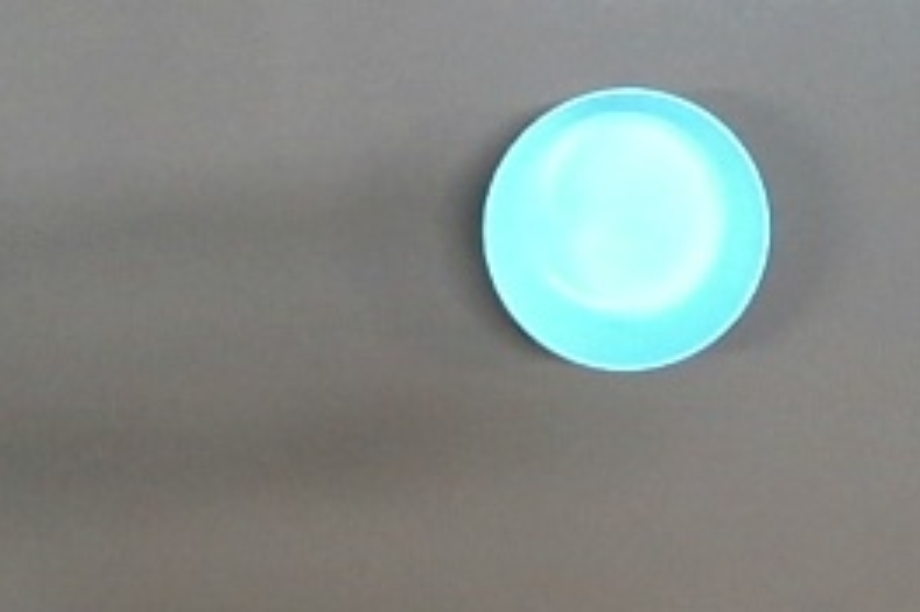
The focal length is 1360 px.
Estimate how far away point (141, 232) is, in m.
0.61
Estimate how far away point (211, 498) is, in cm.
64.4
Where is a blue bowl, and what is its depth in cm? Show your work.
Position in the image: (624, 201)
Edge pixels: (484, 229), (767, 229)
Span in the image = 767 - 484 = 283 px
Physical span ≈ 12.1 cm
Depth = focal length · physical span / span in the image = 1360 · 12.1 / 283 = 58.1 cm
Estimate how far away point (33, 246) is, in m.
0.62
